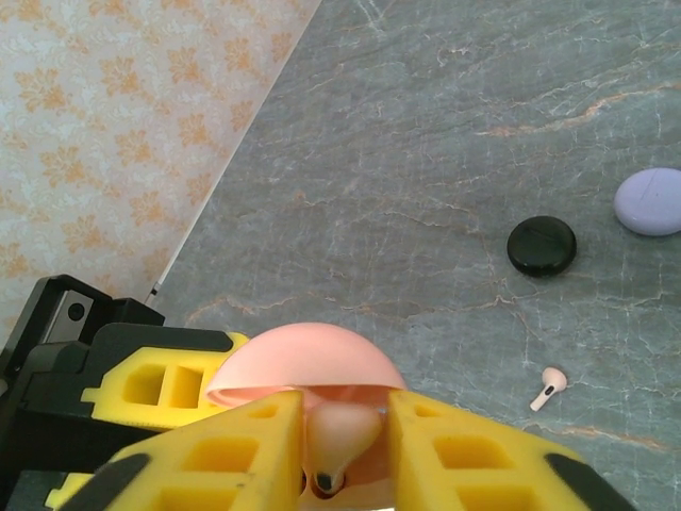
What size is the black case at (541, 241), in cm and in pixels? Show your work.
Actual size ≈ 4.7 cm
Opposite edges: (541, 216), (541, 277)
Size in pixels = 277 - 216 = 61 px
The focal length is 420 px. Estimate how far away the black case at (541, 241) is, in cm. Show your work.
Distance from the camera = focal length * actual size / size in pixels = 420 * 4.7 / 61 = 32.4 cm
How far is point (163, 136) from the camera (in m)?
0.62
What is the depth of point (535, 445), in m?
0.07
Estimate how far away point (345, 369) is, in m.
0.09
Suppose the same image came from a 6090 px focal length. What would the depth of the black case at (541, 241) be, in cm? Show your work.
Distance from the camera = focal length * actual size / size in pixels = 6090 * 4.7 / 61 = 469.2 cm
